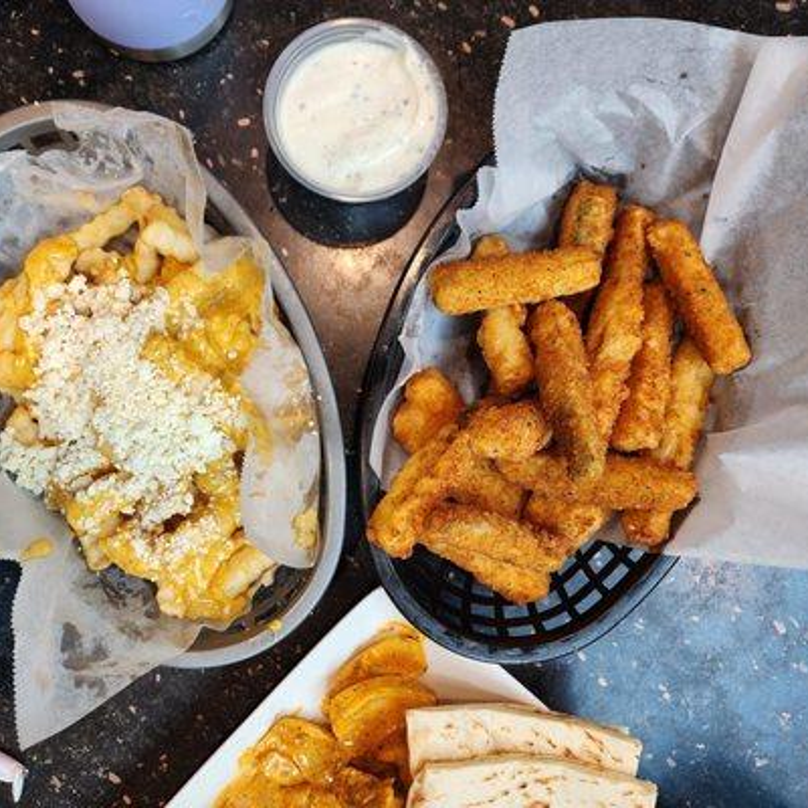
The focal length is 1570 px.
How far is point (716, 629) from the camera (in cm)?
67.9
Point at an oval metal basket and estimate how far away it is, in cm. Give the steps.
Pixel: (295, 316)
Opposite edges: (85, 102), (316, 602)
Size in the image = sqrt((316 - 85)^2 + (602 - 102)^2) = 551 px
True size ≈ 22.1 cm
Depth = focal length * true size / size in the image = 1570 * 22.1 / 551 = 63.0 cm
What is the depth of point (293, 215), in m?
0.65
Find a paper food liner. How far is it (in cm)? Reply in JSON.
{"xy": [758, 239], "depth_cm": 60.3}
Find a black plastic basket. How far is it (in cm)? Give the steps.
Pixel: (449, 584)
Opposite edges: (388, 310), (550, 657)
Size in the image = sqrt((550 - 388)^2 + (657 - 310)^2) = 383 px
True size ≈ 15.5 cm
Depth = focal length * true size / size in the image = 1570 * 15.5 / 383 = 63.5 cm
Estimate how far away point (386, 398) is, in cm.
61.1
